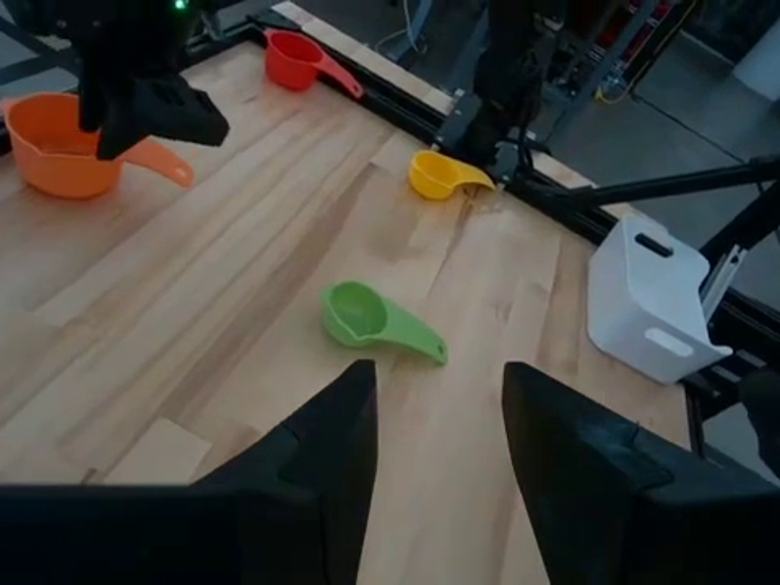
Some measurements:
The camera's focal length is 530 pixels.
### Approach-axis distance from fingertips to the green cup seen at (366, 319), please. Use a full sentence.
The axial distance from the jaws to the green cup seen at (366, 319) is 0.343m.

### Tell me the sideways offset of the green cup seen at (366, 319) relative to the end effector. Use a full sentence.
The lateral move that lines the hand up with the green cup seen at (366, 319) is 0.042m to the left.

